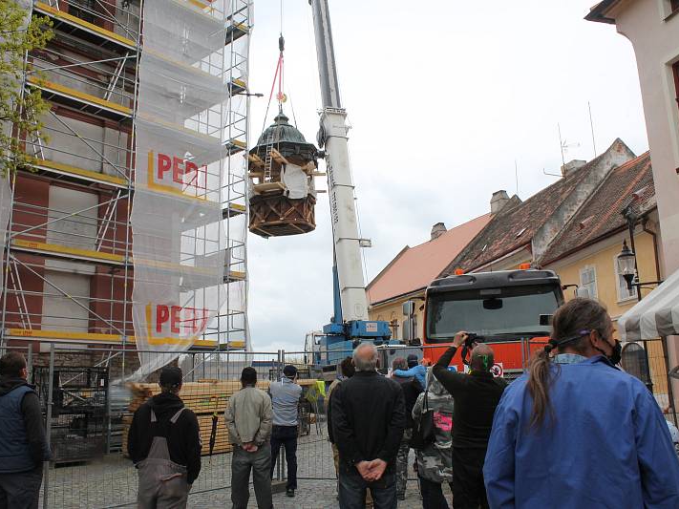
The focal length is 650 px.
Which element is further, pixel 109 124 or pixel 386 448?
pixel 109 124

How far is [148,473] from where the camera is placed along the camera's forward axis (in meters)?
5.26

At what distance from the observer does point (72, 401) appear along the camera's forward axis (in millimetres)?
12659

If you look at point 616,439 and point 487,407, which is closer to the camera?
point 616,439

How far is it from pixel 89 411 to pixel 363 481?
8.76 meters

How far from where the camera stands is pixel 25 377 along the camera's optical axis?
5.93 metres

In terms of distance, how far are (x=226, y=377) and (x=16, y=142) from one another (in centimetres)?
568

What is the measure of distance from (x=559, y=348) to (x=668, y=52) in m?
10.9

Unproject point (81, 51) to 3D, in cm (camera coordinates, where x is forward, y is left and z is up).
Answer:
(1899, 748, 590)

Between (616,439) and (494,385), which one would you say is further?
(494,385)

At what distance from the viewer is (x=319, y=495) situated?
9.19m

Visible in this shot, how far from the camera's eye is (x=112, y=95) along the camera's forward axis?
19.5m

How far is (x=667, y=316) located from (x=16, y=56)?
12.4m

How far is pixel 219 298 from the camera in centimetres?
1826

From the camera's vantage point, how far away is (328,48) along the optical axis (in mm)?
20114

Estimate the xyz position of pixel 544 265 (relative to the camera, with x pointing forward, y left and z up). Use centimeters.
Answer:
(2781, -879, -45)

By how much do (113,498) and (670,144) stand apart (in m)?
10.7

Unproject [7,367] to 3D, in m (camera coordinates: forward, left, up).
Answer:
(5.67, 2.87, -0.97)

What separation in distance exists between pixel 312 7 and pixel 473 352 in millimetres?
17576

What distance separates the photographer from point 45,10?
55.7 feet

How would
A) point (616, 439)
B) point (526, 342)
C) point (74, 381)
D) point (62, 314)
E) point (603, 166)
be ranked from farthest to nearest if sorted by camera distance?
point (603, 166) > point (62, 314) > point (74, 381) > point (526, 342) > point (616, 439)

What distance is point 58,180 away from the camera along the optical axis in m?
17.7

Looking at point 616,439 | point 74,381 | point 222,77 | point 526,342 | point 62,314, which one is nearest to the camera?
point 616,439
